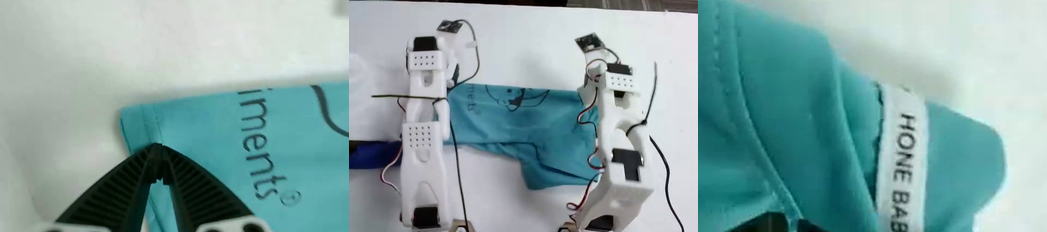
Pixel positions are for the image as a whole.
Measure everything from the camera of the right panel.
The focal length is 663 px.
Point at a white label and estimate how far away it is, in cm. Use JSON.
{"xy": [899, 175], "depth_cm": 14.5}
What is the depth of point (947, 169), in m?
0.147
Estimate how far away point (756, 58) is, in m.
0.140
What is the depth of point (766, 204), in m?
0.148
